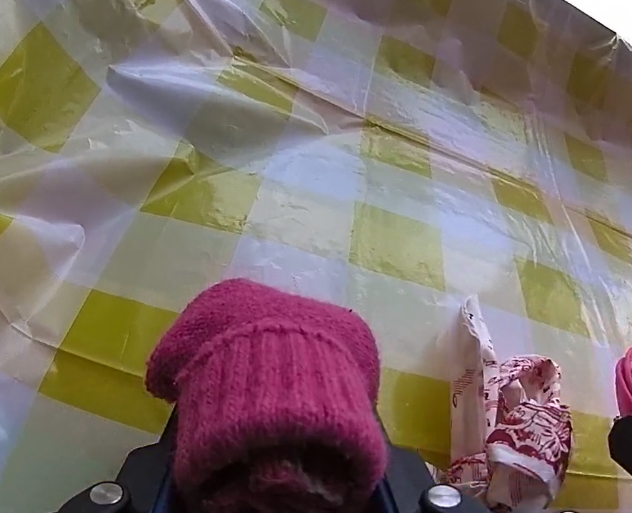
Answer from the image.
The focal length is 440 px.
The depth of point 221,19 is 11.6 inches.
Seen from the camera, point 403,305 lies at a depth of 8.6 inches.
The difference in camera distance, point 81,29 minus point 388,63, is -7.0 inches.
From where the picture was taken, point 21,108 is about 6.7 inches away.
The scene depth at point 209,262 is 8.1 inches.
